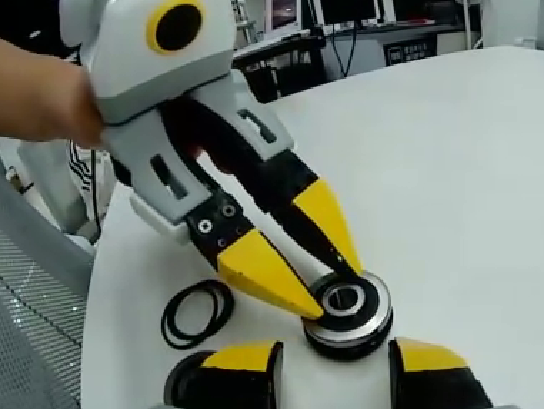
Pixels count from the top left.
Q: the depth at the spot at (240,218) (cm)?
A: 12.5 cm
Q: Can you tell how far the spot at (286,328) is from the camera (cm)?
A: 14.5 cm
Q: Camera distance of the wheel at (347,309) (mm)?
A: 122 mm
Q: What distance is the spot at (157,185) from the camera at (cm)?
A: 12.6 cm
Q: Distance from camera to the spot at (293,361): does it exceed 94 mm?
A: Yes
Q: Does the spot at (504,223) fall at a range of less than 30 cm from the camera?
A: Yes
